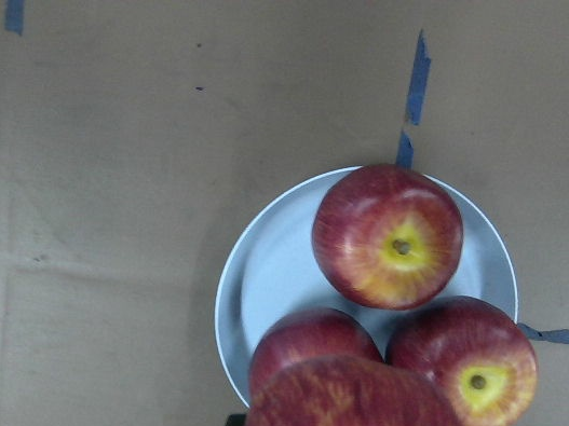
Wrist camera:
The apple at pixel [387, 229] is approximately 0.07 m in width.
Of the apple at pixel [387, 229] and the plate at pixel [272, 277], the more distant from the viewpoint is the plate.
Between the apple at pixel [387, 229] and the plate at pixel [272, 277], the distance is 0.09 m.
